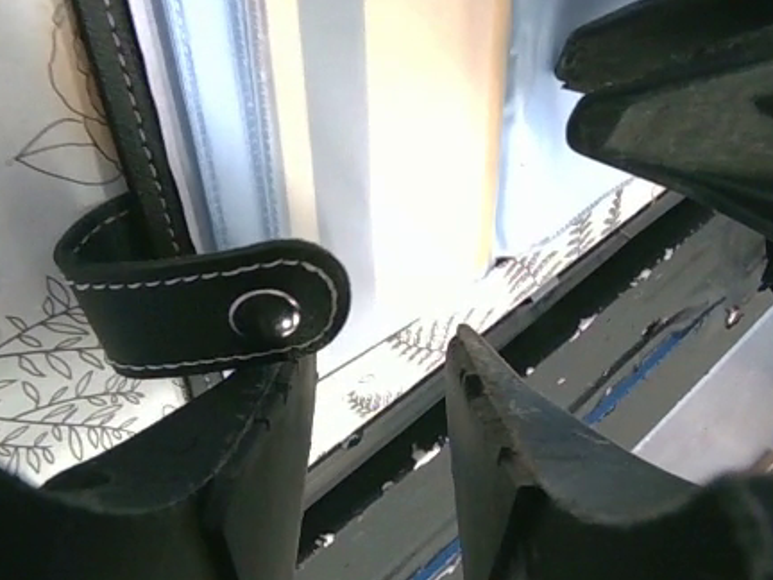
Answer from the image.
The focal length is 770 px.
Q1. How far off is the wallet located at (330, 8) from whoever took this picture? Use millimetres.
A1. about 120 millimeters

